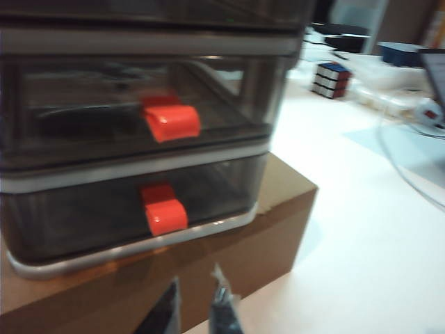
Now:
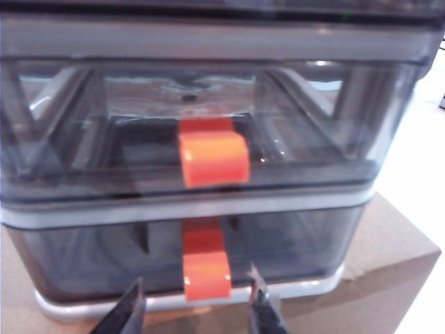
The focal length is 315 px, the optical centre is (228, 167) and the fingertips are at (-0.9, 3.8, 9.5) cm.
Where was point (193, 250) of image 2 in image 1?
[152, 200]
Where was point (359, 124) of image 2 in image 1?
[256, 100]
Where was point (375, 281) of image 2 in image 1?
[278, 213]
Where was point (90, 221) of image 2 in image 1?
[75, 182]
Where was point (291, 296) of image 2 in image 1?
[225, 230]
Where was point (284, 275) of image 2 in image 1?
[217, 214]
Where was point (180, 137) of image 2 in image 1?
[145, 109]
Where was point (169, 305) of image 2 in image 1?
[134, 249]
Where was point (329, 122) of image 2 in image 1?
[238, 99]
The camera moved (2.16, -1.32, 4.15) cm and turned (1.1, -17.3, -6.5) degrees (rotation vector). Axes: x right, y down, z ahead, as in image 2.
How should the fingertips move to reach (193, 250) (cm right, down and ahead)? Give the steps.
Same point in image 1: (152, 200)
Lens distortion: small
With the camera's turn undone = (152, 200) rotated by (-1.1, 17.3, 6.5) degrees = (245, 202)
Disparity in x = 245 - 193 = 52 px
Pixels from centre = 245 - 228 = 17 px
Depth = (focal length * move right - pixels from centre * move ahead) / disparity = (315 * 2.16 - 17 * 4.15) / 52 = (680.4 - 70.55) / 52 = 609.85 / 52 = 11.7 cm
Right of the camera = (x - centre x) * depth / focal length = (193 - 228) * 11.7 / 315 = -1.3 cm
Down from the camera = (y - centre y) * depth / focal length = (250 - 167) * 11.7 / 315 = 3.1 cm
Offset = (right, down, depth) - fingertips = (-1.3, 3.1, 11.7) - (-0.9, 3.8, 9.5) = (-0.4, -0.7, 2.2) cm
Would the fingertips close on that exact spot? no
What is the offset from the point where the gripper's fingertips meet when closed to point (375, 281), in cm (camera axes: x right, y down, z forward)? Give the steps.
Same point in image 1: (278, 213)
Lens distortion: small
With the camera's turn undone = (278, 213) rotated by (-1.1, 17.3, 6.5) degrees = (377, 236)
Disparity in y = 236 - 281 = -45 px
Pixels from centre = 236 - 167 = 69 px
Depth = (focal length * move down - pixels from centre * move ahead) / disparity = (315 * (-1.32) - 69 * 4.15) / (-45) = (-415.8 - 286.35) / (-45) = -702.15 / (-45) = 15.6 cm
Right of the camera = (x - centre x) * depth / focal length = (375 - 228) * 15.6 / 315 = 7.3 cm
Down from the camera = (y - centre y) * depth / focal length = (281 - 167) * 15.6 / 315 = 5.6 cm
Offset = (right, down, depth) - fingertips = (7.3, 5.6, 15.6) - (-0.9, 3.8, 9.5) = (8.2, 1.8, 6.1) cm
Would the fingertips close on that exact spot? no
